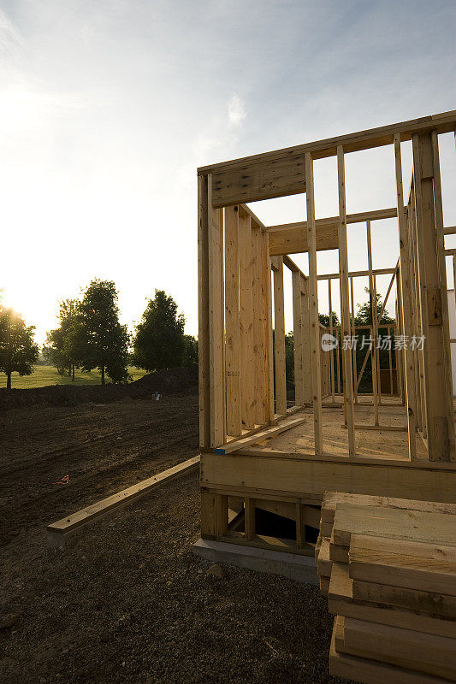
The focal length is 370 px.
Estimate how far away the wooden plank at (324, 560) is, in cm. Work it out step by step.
Edge pixels: (322, 538), (324, 577)
Real size ≈ 23.6 cm
Apparent size = √((324 − 322)² + (577 − 538)²) = 39 px
Distance from the camera = focal length × real size ÷ apparent size = 370 × 23.6 ÷ 39 = 223.9 cm
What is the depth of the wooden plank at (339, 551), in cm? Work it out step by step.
Edge pixels: (330, 541), (348, 563)
Real size ≈ 15.6 cm
Apparent size = √((348 − 330)² + (563 − 541)²) = 28 px
Distance from the camera = focal length × real size ÷ apparent size = 370 × 15.6 ÷ 28 = 206.1 cm
